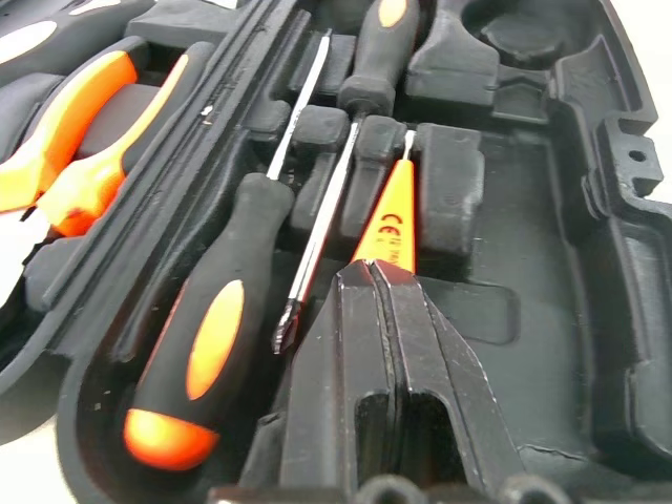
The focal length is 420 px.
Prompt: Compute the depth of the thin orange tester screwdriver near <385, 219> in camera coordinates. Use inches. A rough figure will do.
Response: 5 in

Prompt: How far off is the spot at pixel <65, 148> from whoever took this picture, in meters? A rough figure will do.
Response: 0.14 m

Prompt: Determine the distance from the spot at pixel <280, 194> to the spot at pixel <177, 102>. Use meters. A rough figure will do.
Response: 0.06 m

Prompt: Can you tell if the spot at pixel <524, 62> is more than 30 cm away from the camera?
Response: no

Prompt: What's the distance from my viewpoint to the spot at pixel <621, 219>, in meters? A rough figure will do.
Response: 0.12 m

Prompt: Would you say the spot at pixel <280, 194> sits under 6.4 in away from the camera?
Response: yes

